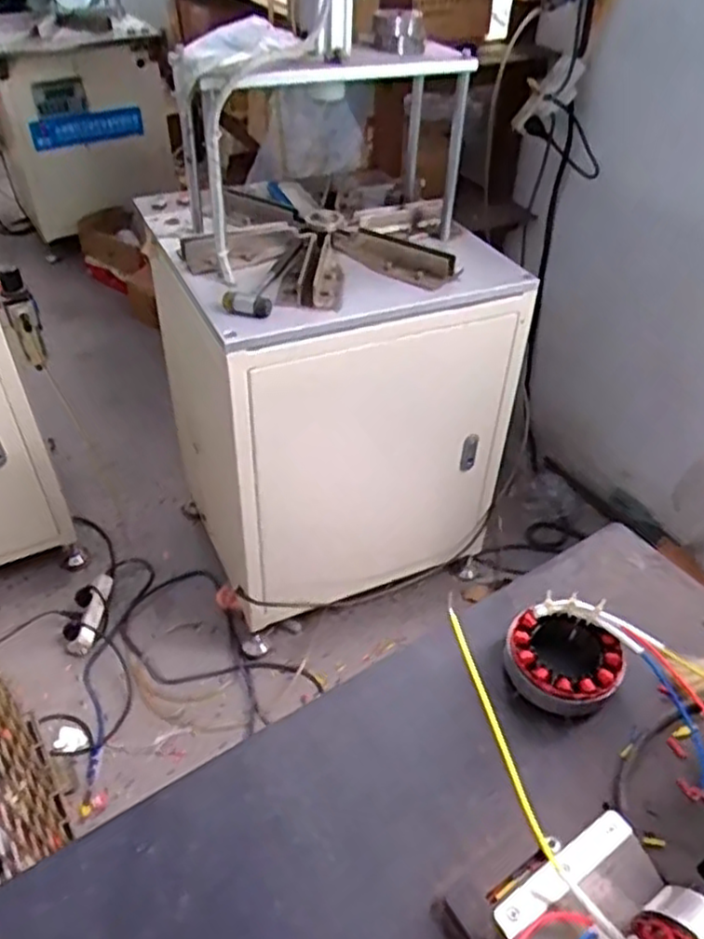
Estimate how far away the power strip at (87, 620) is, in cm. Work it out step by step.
Edge pixels: (101, 573), (73, 655)
Real size ≈ 18.5 cm
Apparent size = √((101 - 73)² + (655 - 573)²) = 87 px
Focal length ≈ 720 px
Depth = focal length × real size / apparent size = 720 × 18.5 / 87 = 153.1 cm
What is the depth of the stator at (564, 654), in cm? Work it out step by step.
Edge pixels: (503, 645), (622, 681)
Real size ≈ 9.7 cm
Apparent size = √((622 - 503)² + (681 - 645)²) = 124 px
Depth = focal length × real size / apparent size = 720 × 9.7 / 124 = 56.3 cm
